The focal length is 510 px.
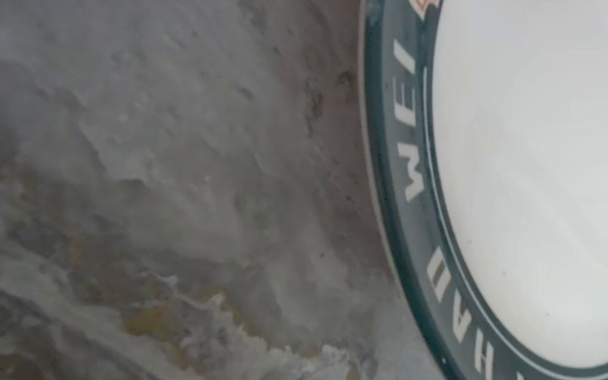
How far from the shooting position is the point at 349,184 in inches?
4.84

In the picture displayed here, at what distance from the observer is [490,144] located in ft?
0.443

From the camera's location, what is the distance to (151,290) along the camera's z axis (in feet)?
0.343

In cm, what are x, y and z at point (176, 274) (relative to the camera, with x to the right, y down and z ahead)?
(-2.2, 1.5, 10.6)

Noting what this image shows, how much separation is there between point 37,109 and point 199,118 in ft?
0.079

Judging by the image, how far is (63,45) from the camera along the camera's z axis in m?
0.102

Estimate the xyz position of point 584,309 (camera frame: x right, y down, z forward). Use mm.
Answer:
(94, 38, 154)

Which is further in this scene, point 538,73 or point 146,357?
point 538,73

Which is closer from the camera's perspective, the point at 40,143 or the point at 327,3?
the point at 40,143

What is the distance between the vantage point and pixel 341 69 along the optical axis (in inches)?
4.88

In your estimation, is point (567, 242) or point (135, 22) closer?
point (135, 22)

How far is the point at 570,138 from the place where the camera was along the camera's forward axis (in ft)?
0.503

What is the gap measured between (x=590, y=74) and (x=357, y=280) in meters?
0.109

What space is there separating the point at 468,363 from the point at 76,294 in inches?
2.98

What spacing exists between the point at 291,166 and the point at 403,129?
0.083 ft

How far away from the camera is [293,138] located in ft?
0.386

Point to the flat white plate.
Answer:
(563, 127)

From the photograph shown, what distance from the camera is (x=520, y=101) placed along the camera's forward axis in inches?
5.58
